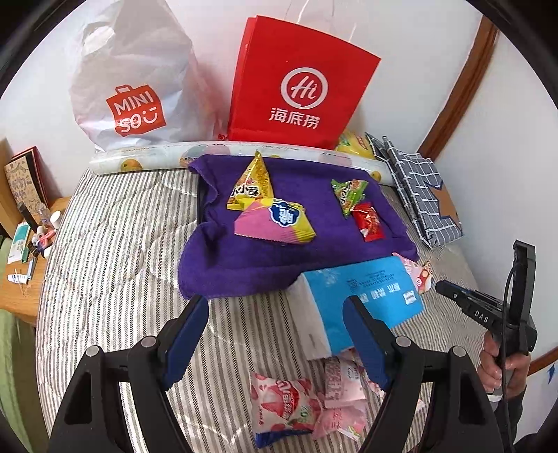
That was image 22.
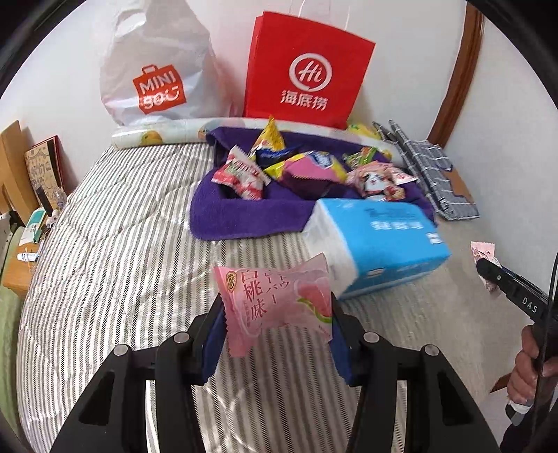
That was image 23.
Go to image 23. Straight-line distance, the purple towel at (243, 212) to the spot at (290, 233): 61 mm.
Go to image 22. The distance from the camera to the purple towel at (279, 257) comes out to 276 mm.
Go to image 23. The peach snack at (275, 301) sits 107 mm from the camera.
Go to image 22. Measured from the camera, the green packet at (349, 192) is 343 mm away.
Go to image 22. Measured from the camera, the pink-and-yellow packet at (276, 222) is 232 mm away.
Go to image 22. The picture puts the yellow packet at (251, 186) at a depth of 294 mm.
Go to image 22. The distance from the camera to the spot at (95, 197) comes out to 253 mm.
